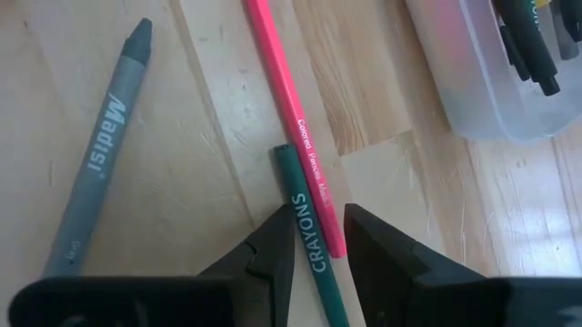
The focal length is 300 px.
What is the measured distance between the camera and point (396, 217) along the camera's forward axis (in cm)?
13.6

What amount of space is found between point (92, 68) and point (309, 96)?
76 mm

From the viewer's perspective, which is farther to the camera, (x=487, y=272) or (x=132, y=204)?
(x=487, y=272)

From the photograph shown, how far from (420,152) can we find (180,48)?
114 millimetres

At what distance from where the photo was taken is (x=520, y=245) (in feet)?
0.56

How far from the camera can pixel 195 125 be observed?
10.3 centimetres

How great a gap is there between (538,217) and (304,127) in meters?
0.17

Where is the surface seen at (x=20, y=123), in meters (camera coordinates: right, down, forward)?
(-0.078, -0.012, 0.084)

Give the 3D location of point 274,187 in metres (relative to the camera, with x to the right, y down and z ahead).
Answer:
(-0.007, 0.008, 0.113)

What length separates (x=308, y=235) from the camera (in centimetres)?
11.6

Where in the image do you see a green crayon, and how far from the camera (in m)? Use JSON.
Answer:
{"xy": [314, 238], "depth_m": 0.116}

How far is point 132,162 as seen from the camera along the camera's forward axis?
95 millimetres

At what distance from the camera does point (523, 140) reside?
0.12m

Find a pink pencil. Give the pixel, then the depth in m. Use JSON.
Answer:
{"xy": [296, 127], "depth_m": 0.115}

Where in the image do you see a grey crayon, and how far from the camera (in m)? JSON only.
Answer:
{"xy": [100, 159], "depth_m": 0.090}

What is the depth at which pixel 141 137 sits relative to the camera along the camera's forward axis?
3.79 inches

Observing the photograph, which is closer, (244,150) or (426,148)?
(244,150)

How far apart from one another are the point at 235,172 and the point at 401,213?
0.08m

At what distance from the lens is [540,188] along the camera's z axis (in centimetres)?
18.2

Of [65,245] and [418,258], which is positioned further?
[65,245]
